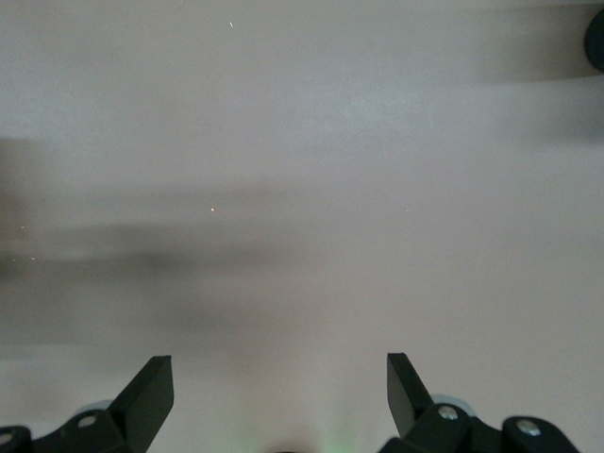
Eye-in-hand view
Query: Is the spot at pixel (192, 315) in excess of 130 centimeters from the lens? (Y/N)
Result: N
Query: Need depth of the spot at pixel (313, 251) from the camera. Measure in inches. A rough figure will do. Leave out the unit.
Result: 24
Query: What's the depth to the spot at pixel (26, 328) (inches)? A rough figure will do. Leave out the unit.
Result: 25
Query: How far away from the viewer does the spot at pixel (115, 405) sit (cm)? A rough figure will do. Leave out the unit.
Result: 12
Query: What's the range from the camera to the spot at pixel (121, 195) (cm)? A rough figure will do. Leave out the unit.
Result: 58
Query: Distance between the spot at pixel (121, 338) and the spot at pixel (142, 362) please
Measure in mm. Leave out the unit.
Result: 58
